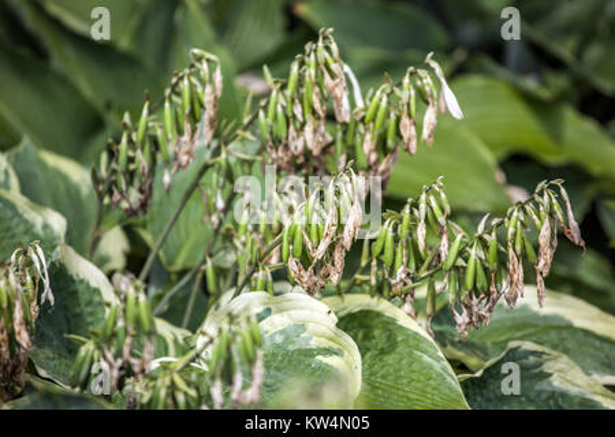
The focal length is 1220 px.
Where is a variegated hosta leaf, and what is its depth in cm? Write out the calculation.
Pixel: (297, 344)
Opposite edges: (228, 302), (360, 385)
Span in pixels = sqrt((360 - 228)^2 + (385 - 302)^2) = 156 px
True span: about 10.8 cm
Depth = focal length * true span / span in pixels = 1220 * 10.8 / 156 = 84.5 cm
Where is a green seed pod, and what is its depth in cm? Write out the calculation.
Pixel: (470, 269)
Opposite edges: (468, 290), (474, 243)
Span in pixels = sqrt((474 - 468)^2 + (290 - 243)^2) = 47 px
True span: about 3.1 cm
Depth = focal length * true span / span in pixels = 1220 * 3.1 / 47 = 80.5 cm
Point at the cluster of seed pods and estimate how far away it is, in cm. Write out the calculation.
Pixel: (466, 251)
Opposite edges: (365, 279), (578, 230)
Span in pixels = sqrt((578 - 365)^2 + (279 - 230)^2) = 219 px
True span: about 14.9 cm
Depth = focal length * true span / span in pixels = 1220 * 14.9 / 219 = 83.0 cm
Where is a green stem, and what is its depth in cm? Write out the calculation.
Pixel: (254, 265)
Opposite edges: (233, 295), (280, 234)
Span in pixels = sqrt((280 - 233)^2 + (295 - 234)^2) = 77 px
True span: about 5.5 cm
Depth = focal length * true span / span in pixels = 1220 * 5.5 / 77 = 87.1 cm
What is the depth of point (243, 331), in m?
0.733
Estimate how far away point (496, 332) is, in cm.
104.9
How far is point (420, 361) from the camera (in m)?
0.870
